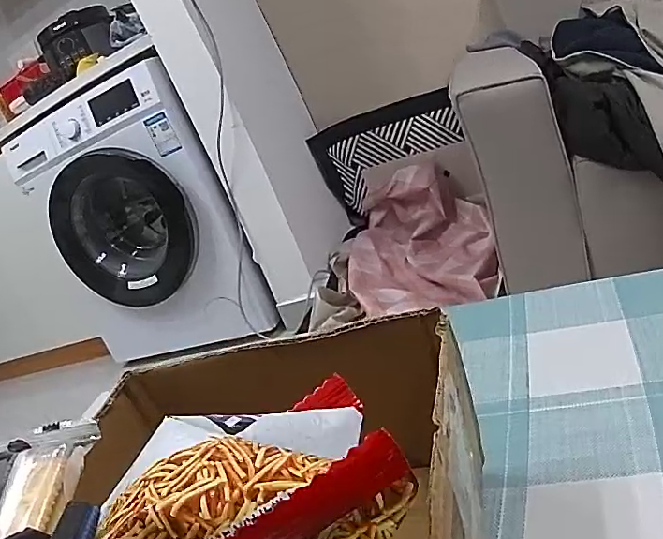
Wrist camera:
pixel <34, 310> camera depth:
202.9 cm
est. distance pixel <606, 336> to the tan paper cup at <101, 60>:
tan paper cup not visible
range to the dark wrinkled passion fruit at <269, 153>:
not in frame
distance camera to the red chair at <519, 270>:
not in the image
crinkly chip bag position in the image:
<241, 525>
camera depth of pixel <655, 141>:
103.2 cm
